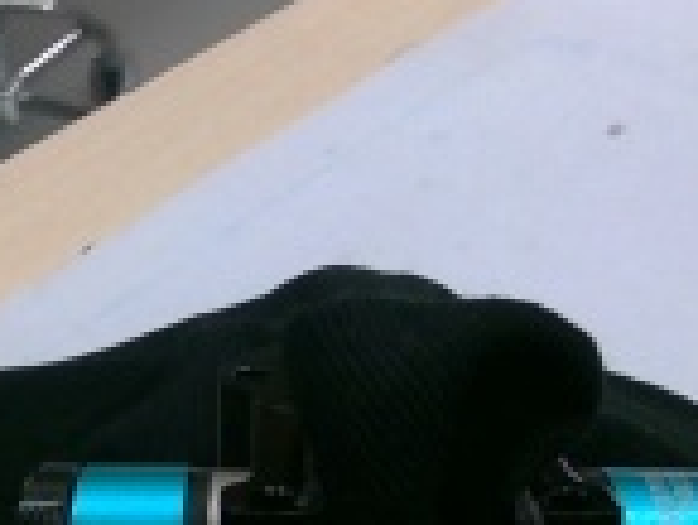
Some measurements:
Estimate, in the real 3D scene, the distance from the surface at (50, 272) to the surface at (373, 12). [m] About 0.188 m.
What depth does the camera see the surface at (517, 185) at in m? About 0.354 m.
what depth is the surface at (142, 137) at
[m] About 0.386 m.
